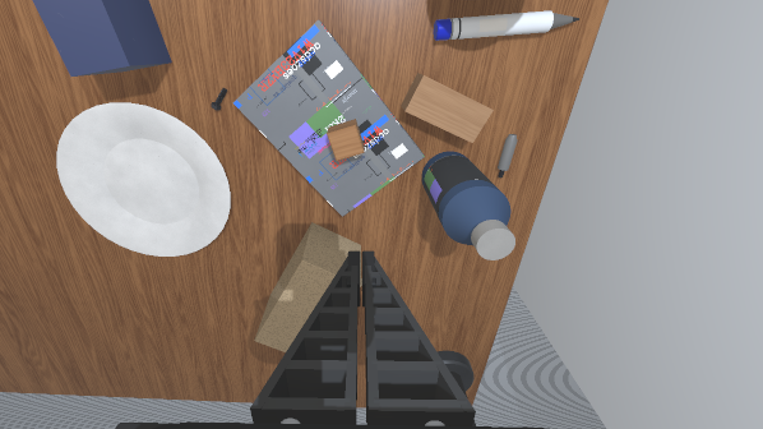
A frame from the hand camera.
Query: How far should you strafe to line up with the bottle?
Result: right by 9.2 centimeters
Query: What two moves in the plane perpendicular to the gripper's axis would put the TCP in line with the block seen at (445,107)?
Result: right by 8.5 centimeters; up by 4.4 centimeters
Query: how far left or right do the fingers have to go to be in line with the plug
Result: right by 16.6 centimeters
